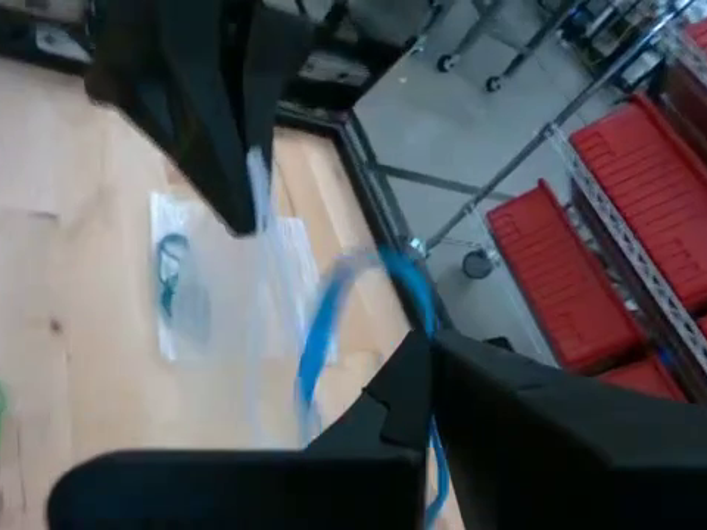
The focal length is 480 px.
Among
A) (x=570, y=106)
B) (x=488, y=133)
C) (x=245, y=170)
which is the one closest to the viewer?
(x=245, y=170)

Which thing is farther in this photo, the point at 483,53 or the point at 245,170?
the point at 483,53

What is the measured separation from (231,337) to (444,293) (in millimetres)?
1487

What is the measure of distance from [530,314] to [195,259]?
1121 mm

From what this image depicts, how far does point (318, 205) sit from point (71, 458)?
34.4cm

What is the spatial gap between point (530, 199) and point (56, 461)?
136.6cm

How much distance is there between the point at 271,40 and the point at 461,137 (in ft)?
9.023

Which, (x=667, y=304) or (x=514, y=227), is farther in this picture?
(x=514, y=227)

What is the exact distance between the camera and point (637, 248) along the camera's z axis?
1.070 metres

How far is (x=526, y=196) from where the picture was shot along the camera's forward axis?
4.664 ft

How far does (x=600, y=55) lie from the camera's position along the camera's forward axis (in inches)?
172.62

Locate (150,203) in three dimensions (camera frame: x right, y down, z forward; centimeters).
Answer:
(-17.6, -5.3, 42.7)

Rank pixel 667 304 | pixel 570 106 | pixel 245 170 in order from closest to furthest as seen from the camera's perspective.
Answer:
pixel 245 170
pixel 667 304
pixel 570 106

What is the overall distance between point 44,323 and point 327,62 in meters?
0.255

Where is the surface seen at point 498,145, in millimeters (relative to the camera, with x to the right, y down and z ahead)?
(936, -772, 3025)

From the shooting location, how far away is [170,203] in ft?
1.435

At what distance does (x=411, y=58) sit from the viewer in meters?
3.101

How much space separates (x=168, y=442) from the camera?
0.321 metres

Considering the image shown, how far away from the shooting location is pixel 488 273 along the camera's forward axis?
196.1 centimetres

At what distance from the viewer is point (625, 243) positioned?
3.562 ft

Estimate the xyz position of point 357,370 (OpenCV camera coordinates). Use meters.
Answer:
(0.004, 0.097, 0.441)

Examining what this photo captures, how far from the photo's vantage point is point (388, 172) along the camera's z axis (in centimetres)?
207.1

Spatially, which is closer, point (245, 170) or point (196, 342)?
point (245, 170)
